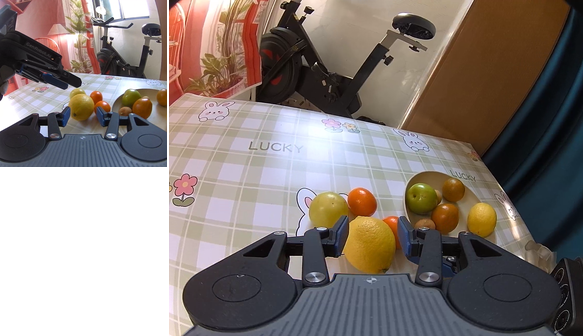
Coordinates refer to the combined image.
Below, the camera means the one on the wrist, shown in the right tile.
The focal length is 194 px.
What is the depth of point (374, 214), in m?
0.27
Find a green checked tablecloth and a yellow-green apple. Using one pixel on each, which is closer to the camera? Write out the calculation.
Green checked tablecloth: pixel (246, 165), depth ≈ 23.8 cm
Yellow-green apple: pixel (328, 210), depth ≈ 20.0 cm
Compare the depths: 20.0 < 23.8
Closer to the camera: yellow-green apple
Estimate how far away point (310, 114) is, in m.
0.39
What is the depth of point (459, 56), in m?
0.47
